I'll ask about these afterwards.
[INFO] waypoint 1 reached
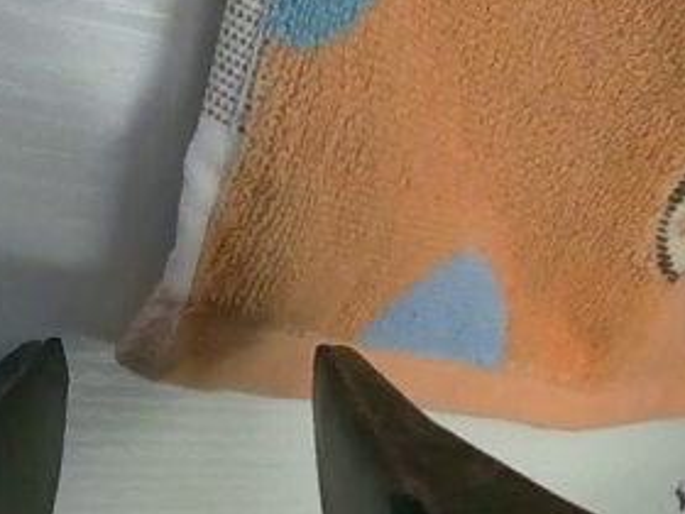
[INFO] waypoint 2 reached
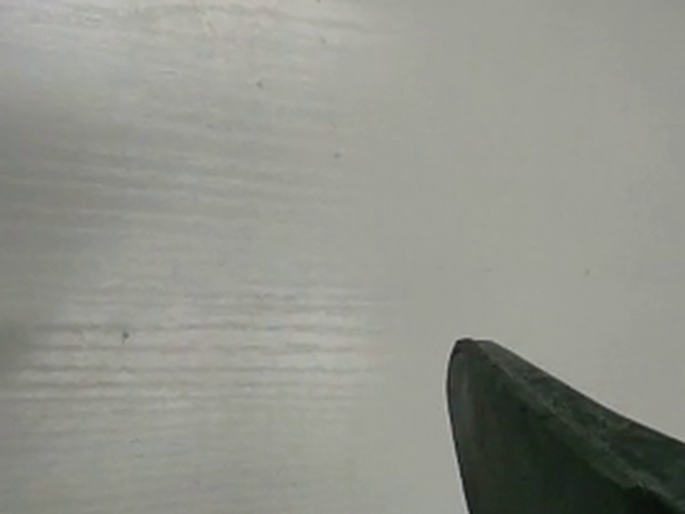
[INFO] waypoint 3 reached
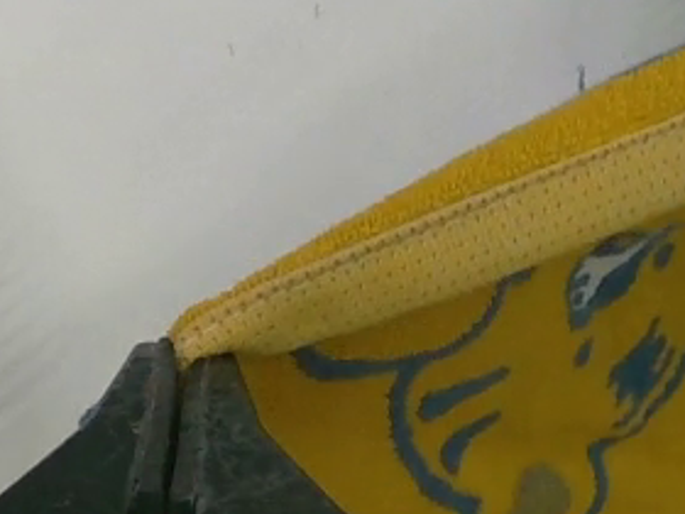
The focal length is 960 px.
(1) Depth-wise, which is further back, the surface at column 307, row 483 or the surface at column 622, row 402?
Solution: the surface at column 622, row 402
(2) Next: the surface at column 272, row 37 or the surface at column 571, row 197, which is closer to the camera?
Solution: the surface at column 571, row 197
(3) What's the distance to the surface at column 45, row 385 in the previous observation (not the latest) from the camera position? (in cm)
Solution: 18.6 centimetres
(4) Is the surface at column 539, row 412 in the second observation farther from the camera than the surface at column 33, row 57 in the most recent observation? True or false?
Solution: false
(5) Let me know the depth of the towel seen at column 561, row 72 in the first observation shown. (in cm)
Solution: 17.3 centimetres
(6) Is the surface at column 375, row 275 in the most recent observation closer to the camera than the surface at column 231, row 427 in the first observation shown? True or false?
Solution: true
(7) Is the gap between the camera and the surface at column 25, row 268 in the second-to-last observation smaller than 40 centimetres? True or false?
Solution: true
